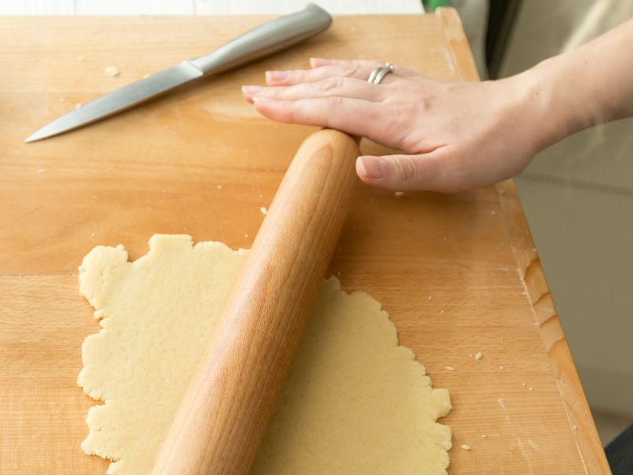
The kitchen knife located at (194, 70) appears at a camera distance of 89.9 cm.
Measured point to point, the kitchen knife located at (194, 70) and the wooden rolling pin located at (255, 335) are 25.3 cm apart.
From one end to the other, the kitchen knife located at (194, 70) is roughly 21.7 cm.
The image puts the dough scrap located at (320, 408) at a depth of 75.2 cm.
